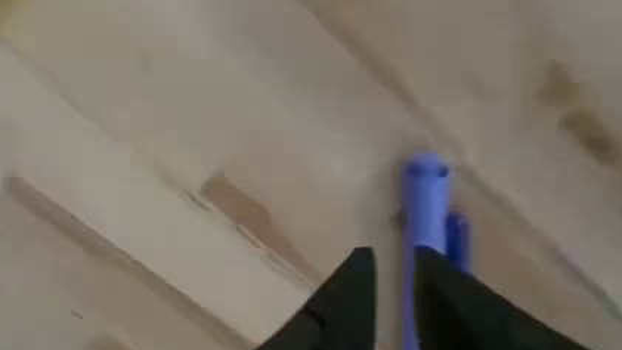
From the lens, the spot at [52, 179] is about 7.9 inches away.
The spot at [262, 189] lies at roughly 7.7 inches from the camera.
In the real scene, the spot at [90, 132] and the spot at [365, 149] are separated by 4.2 inches, point to point.
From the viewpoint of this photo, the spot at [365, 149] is 7.4 inches away.
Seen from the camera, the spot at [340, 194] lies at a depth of 7.7 inches.
